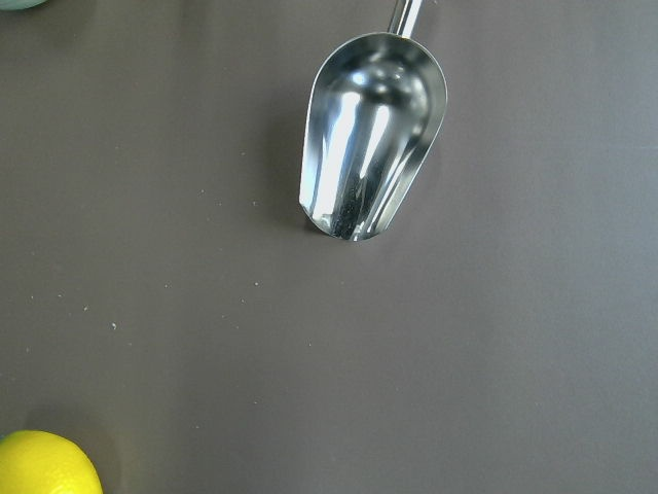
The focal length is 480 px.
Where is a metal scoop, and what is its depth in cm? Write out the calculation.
Pixel: (377, 95)
Edge pixels: (310, 106), (438, 130)
Apparent size = √((438 − 310)² + (130 − 106)²) = 130 px
Physical size ≈ 9.4 cm
Distance from the camera = focal length × physical size / apparent size = 480 × 9.4 / 130 = 34.7 cm
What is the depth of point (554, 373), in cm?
33.7
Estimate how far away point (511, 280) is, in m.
0.350
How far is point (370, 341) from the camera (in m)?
0.349
